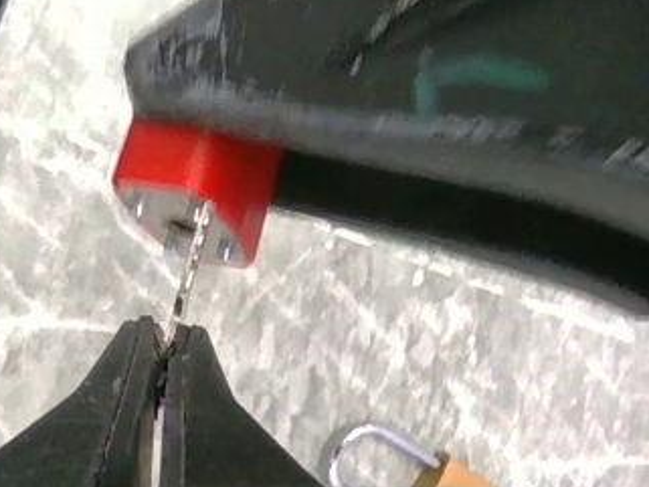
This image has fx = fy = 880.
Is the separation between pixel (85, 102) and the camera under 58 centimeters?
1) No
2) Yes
2
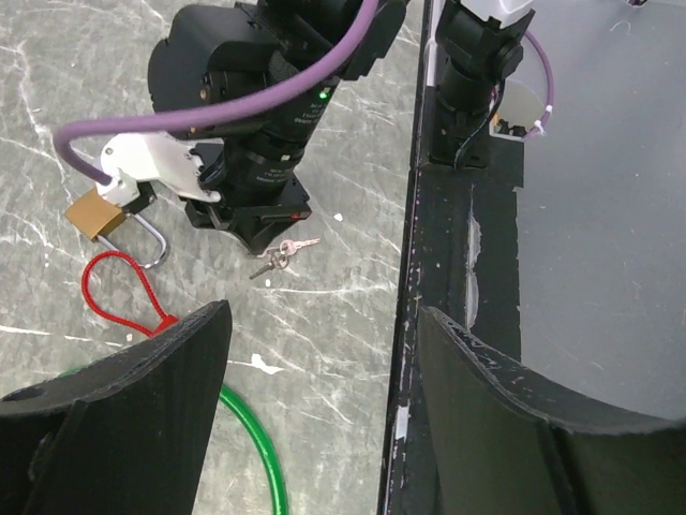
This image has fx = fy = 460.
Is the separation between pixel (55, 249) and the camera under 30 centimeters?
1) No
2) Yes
1
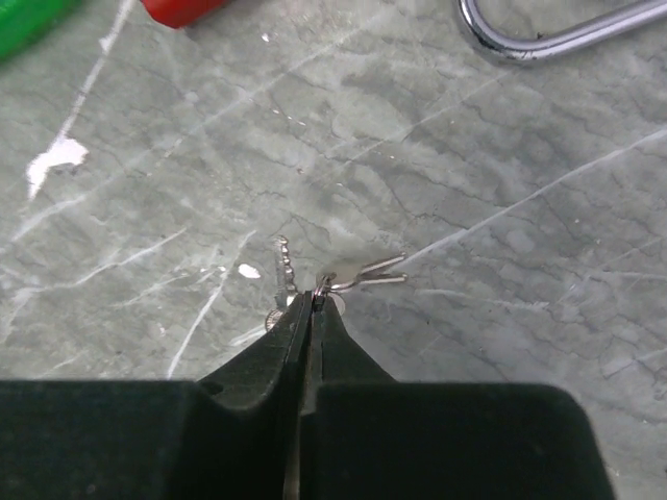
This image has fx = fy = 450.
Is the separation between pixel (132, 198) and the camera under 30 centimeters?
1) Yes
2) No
1
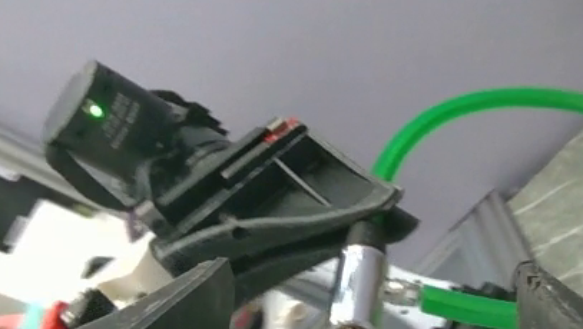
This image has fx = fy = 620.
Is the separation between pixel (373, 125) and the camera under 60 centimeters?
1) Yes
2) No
2
